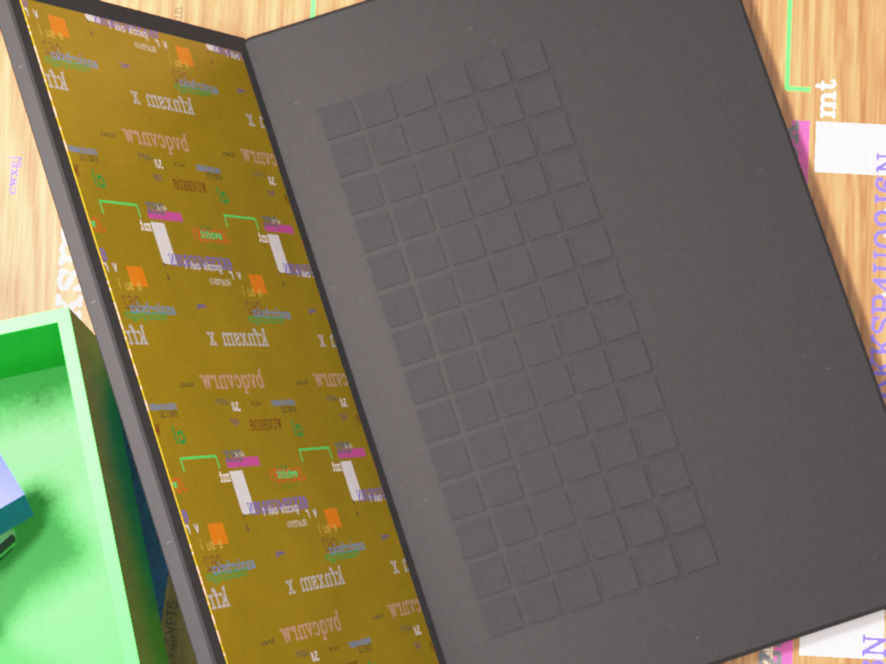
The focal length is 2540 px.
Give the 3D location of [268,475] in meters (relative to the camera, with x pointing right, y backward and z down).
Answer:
(-0.074, -1.073, 0.061)

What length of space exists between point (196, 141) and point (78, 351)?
0.110m

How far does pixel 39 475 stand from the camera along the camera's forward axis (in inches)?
47.01

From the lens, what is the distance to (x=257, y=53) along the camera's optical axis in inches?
47.81

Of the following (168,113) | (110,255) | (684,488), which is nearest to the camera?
(110,255)

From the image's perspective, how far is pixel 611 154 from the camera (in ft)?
3.961

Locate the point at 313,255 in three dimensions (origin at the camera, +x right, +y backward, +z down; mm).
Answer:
(-61, -1199, -36)

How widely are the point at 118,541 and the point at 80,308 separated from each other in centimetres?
16.3

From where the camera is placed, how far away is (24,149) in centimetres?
122.0

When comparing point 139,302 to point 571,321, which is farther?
point 571,321

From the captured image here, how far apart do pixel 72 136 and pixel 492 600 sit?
308 millimetres

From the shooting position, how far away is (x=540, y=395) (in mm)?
1190

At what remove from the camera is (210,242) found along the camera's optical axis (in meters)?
1.103

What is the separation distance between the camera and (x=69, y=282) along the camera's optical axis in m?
1.211

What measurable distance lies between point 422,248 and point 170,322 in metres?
0.191

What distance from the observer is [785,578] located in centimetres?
117.8

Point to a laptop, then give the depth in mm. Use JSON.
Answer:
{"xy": [466, 328], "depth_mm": 1194}
